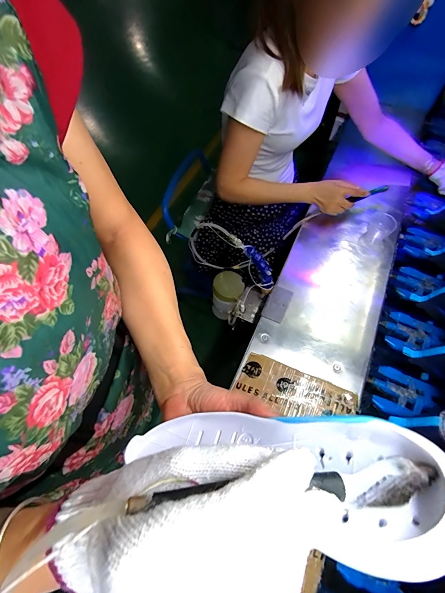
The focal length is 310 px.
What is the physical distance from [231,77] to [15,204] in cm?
67.0

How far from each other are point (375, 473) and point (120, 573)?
135mm

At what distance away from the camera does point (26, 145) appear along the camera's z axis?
0.581ft

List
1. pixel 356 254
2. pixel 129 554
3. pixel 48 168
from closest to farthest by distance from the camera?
pixel 129 554
pixel 48 168
pixel 356 254

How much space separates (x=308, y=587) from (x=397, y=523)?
408mm

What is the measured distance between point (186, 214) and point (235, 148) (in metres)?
0.435

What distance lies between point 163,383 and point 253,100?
598 mm

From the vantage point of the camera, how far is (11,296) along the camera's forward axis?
17.9 cm

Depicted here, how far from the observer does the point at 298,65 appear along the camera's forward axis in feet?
2.004

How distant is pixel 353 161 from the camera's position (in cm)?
106.4

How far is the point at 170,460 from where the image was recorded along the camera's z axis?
17.0cm

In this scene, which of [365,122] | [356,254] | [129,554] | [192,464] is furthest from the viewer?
[365,122]

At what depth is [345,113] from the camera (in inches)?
45.52

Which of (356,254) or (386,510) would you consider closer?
(386,510)

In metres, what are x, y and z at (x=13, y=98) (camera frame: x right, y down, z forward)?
(-0.112, -0.106, 0.166)

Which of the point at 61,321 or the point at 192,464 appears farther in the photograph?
the point at 61,321

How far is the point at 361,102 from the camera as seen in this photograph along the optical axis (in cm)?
85.9

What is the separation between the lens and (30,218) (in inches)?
7.32

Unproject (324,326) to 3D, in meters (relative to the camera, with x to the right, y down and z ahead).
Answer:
(0.217, 0.064, 0.655)

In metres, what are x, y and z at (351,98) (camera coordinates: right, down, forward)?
(0.357, -0.548, 0.846)

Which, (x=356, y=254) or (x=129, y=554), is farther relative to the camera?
(x=356, y=254)

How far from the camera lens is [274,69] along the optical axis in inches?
24.40

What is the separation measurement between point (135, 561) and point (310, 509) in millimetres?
83
